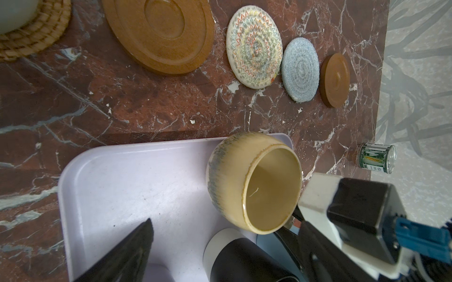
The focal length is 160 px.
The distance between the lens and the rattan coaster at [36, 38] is 0.12 metres.
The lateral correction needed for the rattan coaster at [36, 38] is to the left.
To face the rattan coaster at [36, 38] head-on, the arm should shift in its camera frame up.
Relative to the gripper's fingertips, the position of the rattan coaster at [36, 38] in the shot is higher.
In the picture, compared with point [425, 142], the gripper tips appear lower.
